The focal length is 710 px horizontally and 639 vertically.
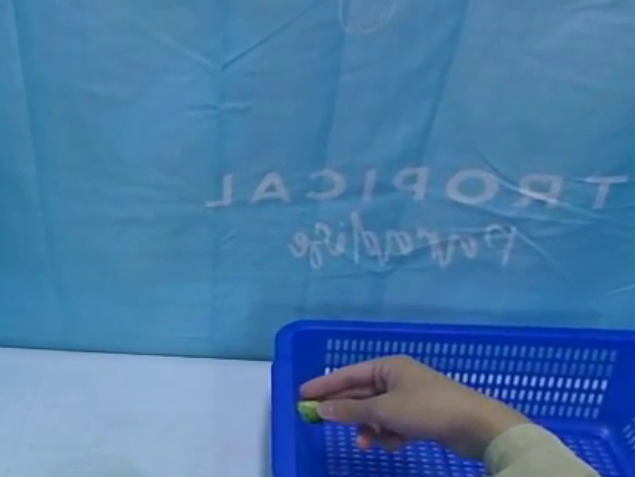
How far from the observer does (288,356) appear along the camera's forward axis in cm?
65.0

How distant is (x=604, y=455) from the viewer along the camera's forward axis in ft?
2.39

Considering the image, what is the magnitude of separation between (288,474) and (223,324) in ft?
0.90

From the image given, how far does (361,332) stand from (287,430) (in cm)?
16.7

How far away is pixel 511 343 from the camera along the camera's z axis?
0.74m

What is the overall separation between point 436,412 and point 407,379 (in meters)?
0.03

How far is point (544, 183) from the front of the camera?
0.72 metres

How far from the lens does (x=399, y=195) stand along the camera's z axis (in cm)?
74.5

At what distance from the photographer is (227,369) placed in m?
0.80

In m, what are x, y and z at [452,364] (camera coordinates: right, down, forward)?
(0.126, 0.137, 0.745)

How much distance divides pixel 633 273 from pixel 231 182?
40.0 cm

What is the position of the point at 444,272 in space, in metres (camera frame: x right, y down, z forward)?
(0.125, 0.040, 0.792)

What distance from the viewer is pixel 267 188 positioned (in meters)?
0.72

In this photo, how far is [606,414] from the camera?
0.74 meters

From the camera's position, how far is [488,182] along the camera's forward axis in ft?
2.38

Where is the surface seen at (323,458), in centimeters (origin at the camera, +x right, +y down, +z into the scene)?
(0.5, 19.4, 57.6)
